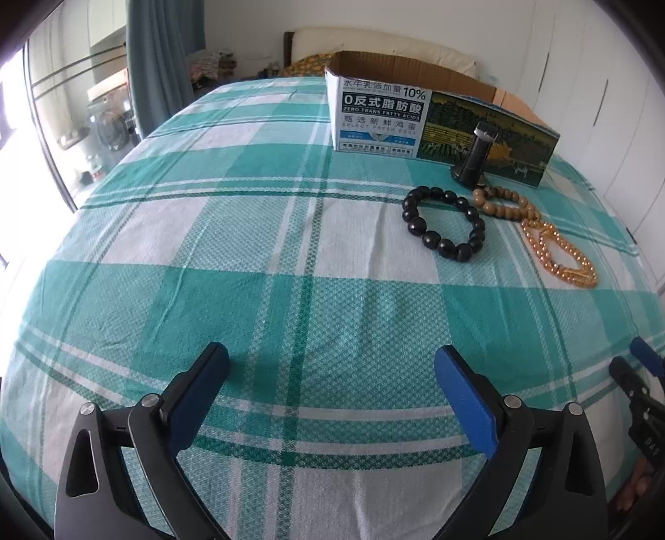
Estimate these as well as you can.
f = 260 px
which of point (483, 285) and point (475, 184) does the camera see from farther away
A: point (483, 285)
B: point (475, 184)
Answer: B: point (475, 184)
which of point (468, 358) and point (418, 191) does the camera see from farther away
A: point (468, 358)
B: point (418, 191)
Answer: B: point (418, 191)
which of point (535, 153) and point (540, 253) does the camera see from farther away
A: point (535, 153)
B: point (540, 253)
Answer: A: point (535, 153)
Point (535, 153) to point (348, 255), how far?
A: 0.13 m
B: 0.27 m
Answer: B: 0.27 m
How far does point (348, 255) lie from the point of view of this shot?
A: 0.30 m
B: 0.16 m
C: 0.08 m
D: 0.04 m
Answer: B: 0.16 m
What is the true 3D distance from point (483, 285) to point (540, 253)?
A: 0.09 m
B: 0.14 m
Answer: A: 0.09 m
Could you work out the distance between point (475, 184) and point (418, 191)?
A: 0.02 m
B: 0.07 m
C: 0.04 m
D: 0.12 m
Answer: B: 0.07 m
